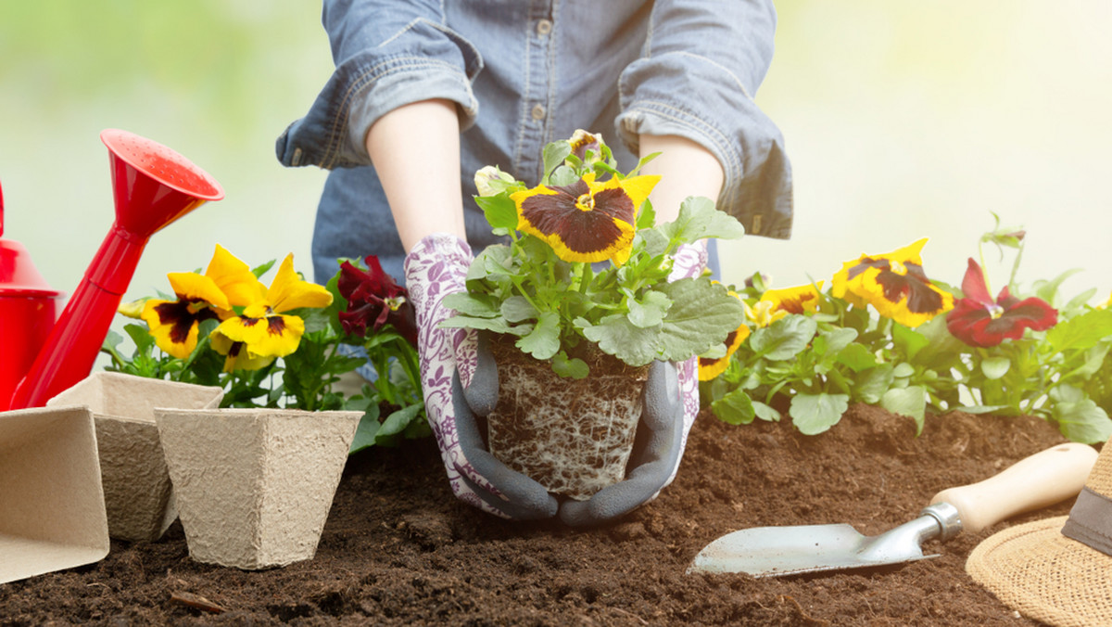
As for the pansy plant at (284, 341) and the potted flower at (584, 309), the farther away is the pansy plant.
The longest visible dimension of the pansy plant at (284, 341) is 0.214 metres.
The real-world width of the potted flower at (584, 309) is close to 0.157 metres.
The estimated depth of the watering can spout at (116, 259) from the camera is 0.489 metres.
